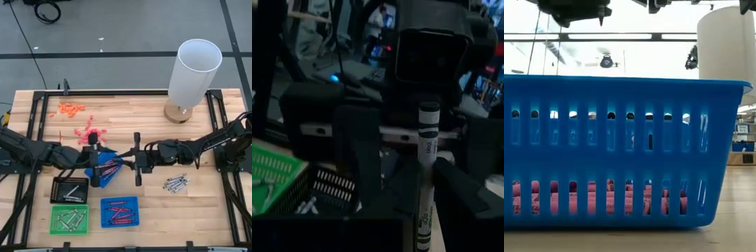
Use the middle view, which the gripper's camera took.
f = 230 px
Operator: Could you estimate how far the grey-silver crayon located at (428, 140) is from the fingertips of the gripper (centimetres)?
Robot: That's about 1.9 centimetres.
